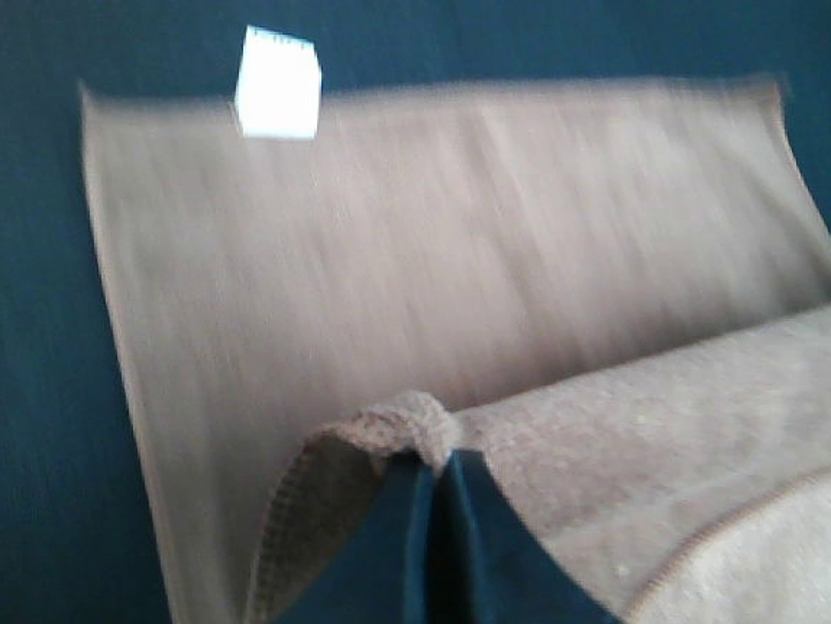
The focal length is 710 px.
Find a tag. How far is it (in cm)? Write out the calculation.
Position in the image: (278, 62)
Edges: (237, 80), (321, 89)
Size in the image = sqrt((321 - 237)^2 + (89 - 80)^2) = 84 px
Actual size: about 3.2 cm
Distance from the camera = focal length * actual size / size in the image = 710 * 3.2 / 84 = 27.0 cm
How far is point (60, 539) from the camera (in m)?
0.20
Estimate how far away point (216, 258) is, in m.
0.24
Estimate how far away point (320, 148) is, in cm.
27.6
